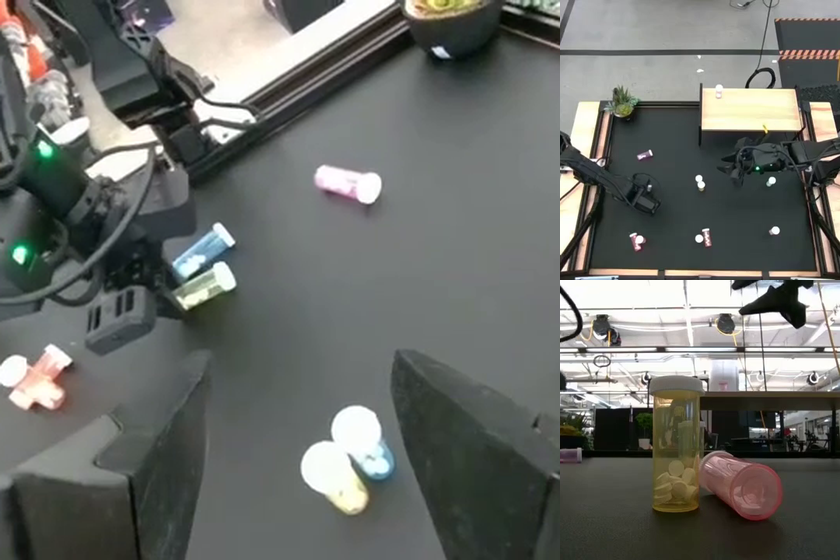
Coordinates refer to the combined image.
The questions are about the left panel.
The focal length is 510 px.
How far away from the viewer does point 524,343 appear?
34.6 centimetres

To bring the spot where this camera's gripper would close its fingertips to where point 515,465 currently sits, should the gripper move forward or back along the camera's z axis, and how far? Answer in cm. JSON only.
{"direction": "back", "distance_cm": 4.4}

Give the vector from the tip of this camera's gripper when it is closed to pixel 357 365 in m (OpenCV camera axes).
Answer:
(0.052, 0.044, 0.271)

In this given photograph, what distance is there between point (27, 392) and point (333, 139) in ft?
1.324

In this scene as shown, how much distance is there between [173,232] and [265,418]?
157mm

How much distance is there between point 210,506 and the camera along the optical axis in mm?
352

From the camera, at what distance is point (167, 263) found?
453mm

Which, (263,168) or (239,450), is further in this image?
(263,168)

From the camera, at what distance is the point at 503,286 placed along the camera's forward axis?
0.377 meters

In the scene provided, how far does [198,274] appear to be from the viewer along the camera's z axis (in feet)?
1.630

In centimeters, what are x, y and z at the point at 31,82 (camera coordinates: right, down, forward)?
(-137.8, -109.1, 270.2)

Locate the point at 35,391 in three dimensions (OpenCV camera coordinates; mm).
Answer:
(-230, 104, 456)

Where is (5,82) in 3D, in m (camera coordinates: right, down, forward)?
(-0.161, -0.115, 0.284)

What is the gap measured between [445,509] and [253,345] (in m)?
0.342

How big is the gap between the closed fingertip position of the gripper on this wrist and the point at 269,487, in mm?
268

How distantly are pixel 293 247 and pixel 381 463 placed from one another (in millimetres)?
224

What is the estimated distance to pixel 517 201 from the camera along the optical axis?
0.418 m

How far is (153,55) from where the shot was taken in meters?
0.492

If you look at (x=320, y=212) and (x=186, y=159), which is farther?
(x=186, y=159)

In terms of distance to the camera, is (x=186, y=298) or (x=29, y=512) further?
(x=186, y=298)

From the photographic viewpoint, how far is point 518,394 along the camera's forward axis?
1.076ft

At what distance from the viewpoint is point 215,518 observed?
345mm

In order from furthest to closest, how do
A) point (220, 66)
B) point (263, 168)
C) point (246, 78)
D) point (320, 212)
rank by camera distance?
1. point (220, 66)
2. point (246, 78)
3. point (263, 168)
4. point (320, 212)

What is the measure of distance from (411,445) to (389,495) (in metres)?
0.247

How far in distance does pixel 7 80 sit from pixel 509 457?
32.3cm

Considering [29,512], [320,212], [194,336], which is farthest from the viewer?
[320,212]

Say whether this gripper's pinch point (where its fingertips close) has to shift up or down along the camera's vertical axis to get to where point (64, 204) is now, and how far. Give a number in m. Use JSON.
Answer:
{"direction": "up", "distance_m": 0.071}
